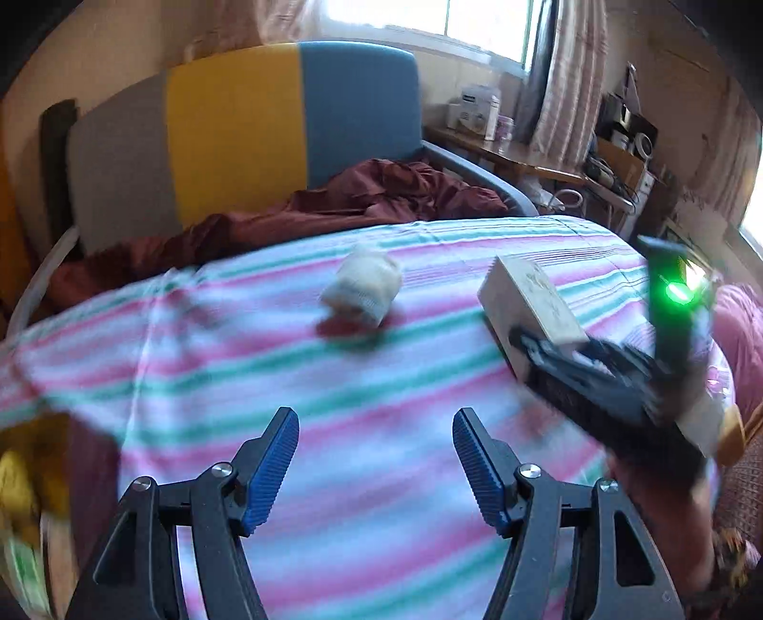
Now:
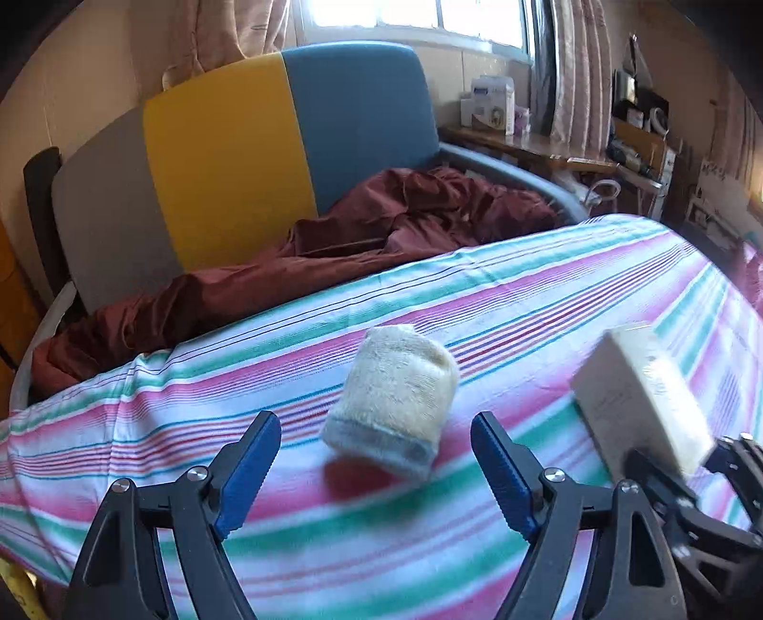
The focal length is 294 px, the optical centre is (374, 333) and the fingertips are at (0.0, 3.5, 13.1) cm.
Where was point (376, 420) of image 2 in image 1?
[354, 285]
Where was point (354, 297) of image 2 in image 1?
[341, 240]
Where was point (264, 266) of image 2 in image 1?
[276, 215]
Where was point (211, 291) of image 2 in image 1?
[237, 226]
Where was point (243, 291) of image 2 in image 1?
[261, 229]
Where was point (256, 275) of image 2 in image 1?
[271, 220]
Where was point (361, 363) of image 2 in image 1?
[347, 261]
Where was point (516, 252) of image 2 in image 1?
[460, 227]
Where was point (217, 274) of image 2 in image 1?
[243, 216]
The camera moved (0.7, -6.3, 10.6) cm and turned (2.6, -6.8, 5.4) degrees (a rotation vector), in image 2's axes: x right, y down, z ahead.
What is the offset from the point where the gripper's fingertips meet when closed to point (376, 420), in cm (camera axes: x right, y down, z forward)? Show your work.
Match in image 1: (354, 285)
Lens distortion: small
Corrected for the turn = (354, 285) rotated by (-2.6, 6.8, -5.4) degrees = (385, 299)
Parallax in y = 299 - 420 = -121 px
Pixels from centre = 299 - 333 = -34 px
Depth = (focal length × move down - pixels from centre × move ahead) / parallax = (294 × (-6.3) - (-34) × 10.6) / (-121) = (-1852.2 - (-360.4)) / (-121) = -1491.8 / (-121) = 12.3 cm
Right of the camera = (x - centre x) × depth / focal length = (376 - 374) × 12.3 / 294 = 0.1 cm
Down from the camera = (y - centre y) × depth / focal length = (420 - 333) × 12.3 / 294 = 3.6 cm
From the fingertips = (right, down, depth) - fingertips = (0.1, 3.6, 12.3) - (0.0, 3.5, 13.1) = (0.1, 0.1, -0.8) cm
Between the fingers? yes
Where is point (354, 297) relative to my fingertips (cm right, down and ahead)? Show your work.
Match in image 1: (341, 240)
Lens distortion: too large to triangulate
Estimated depth ≈ 23.4 cm
Right of the camera = (x - centre x) × depth / focal length = (354 - 374) × 23.4 / 294 = -1.6 cm
Down from the camera = (y - centre y) × depth / focal length = (297 - 333) × 23.4 / 294 = -2.9 cm
From the fingertips = (right, down, depth) - fingertips = (-1.6, -2.9, 23.4) - (0.0, 3.5, 13.1) = (-1.6, -6.4, 10.3) cm
Between the fingers? no
